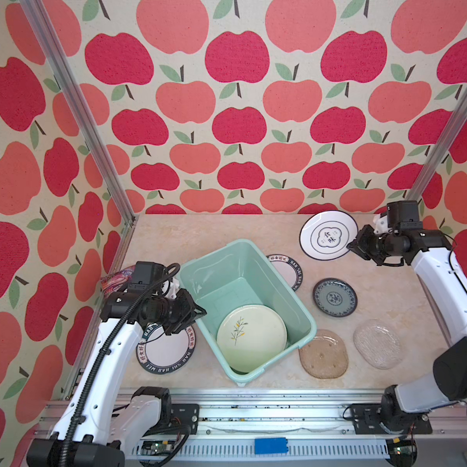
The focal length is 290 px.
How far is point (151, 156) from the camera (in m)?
1.043
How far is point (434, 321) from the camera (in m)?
0.946
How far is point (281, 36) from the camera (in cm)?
79.0
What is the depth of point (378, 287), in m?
1.027
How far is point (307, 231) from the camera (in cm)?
92.4
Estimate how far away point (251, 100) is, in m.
0.914
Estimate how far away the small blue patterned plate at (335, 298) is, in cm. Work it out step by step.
Edges: (313, 298), (357, 298)
Real size ≈ 15.1 cm
Apparent size = 357 - 313 = 44 px
Distance = focal length · real size / apparent size = 290 · 15.1 / 44 = 99.5 cm
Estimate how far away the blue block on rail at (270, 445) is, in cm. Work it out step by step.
Edges: (254, 445), (287, 445)
Real size ≈ 8.4 cm
Apparent size = 287 - 254 = 33 px
Distance = focal length · real size / apparent size = 290 · 8.4 / 33 = 73.8 cm
